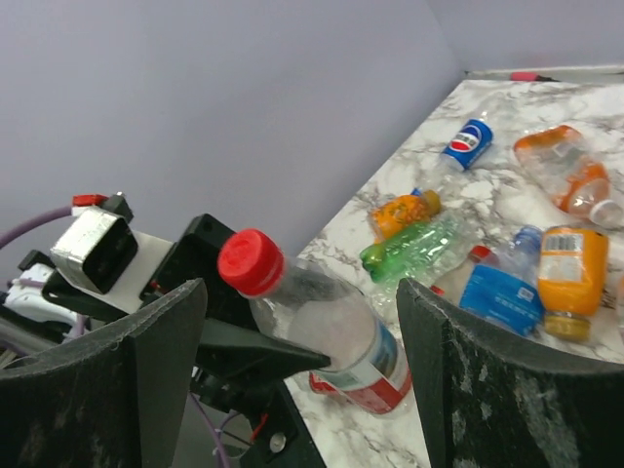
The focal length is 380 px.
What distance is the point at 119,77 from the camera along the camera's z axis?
0.634 metres

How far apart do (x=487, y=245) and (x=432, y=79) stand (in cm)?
49.7

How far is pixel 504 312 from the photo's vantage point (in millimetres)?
429

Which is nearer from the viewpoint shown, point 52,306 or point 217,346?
point 217,346

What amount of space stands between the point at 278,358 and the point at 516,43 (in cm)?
78.1

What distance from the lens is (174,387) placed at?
0.113 m

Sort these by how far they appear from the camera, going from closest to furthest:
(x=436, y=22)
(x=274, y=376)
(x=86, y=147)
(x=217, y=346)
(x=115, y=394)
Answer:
(x=115, y=394), (x=217, y=346), (x=274, y=376), (x=86, y=147), (x=436, y=22)

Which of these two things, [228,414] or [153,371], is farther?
[228,414]

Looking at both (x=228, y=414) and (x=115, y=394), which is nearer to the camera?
(x=115, y=394)

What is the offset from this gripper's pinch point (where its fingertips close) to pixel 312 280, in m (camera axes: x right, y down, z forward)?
(0.004, 0.006, 0.074)

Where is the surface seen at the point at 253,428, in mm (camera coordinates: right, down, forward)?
(-100, 307, 609)

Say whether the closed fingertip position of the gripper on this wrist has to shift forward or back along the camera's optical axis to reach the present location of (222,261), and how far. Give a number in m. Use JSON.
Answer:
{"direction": "forward", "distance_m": 0.049}

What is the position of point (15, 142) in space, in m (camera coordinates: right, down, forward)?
(-0.482, -0.151, 0.607)

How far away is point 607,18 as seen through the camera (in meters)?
0.567

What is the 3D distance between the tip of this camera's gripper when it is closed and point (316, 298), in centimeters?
7.7

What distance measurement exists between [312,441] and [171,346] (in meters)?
0.503

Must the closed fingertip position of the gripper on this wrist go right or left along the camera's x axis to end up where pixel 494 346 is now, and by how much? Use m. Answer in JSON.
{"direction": "right", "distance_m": 0.043}

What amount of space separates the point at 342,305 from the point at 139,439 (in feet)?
0.505

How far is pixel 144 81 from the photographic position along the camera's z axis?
25.63 inches

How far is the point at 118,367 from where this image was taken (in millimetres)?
82

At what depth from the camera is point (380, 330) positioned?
25.0 centimetres

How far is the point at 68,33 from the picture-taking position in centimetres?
58.6

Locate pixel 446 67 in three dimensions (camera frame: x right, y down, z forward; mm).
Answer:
(304, -393, 881)

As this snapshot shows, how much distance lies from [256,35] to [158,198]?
1.164 ft

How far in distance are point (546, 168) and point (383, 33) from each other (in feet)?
1.518

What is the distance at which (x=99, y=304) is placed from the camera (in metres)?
0.282

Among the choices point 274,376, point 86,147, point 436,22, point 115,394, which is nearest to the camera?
point 115,394
